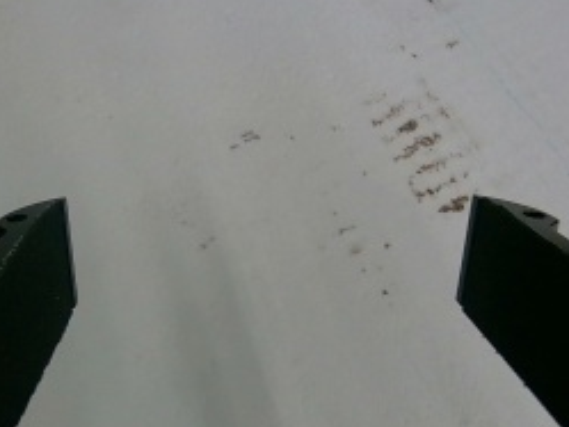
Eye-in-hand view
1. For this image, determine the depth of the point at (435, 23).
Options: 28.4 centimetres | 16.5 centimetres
28.4 centimetres
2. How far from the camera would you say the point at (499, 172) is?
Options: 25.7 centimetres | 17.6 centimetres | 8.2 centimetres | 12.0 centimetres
25.7 centimetres
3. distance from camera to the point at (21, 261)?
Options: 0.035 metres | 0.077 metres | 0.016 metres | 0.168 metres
0.077 metres
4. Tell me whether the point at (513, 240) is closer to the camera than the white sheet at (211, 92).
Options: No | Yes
Yes
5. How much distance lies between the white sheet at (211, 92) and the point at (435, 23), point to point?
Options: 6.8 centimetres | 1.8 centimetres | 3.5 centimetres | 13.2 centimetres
13.2 centimetres
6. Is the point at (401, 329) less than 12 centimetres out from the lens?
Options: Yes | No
No
